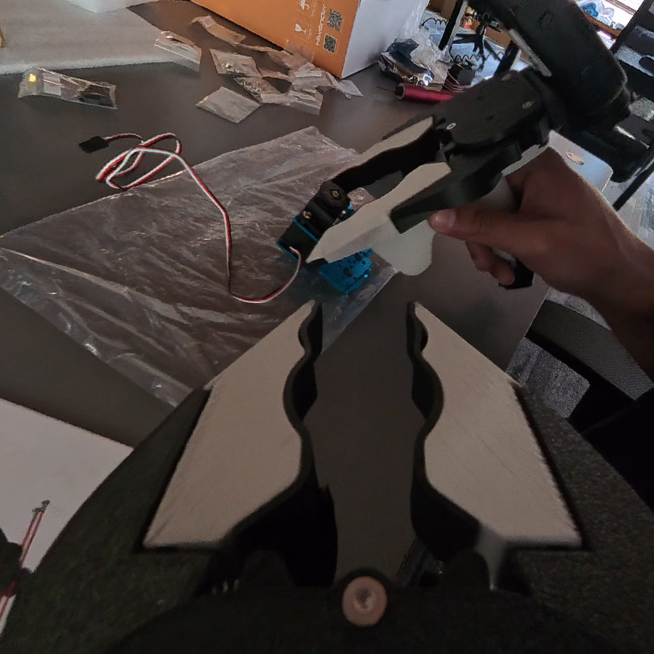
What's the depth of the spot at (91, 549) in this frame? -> about 6.4 cm
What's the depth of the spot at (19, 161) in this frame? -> about 28.2 cm
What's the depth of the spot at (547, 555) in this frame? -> about 5.6 cm
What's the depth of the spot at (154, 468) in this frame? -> about 7.7 cm
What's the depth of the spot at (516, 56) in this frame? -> about 112.8 cm
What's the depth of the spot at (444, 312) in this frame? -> about 29.2 cm
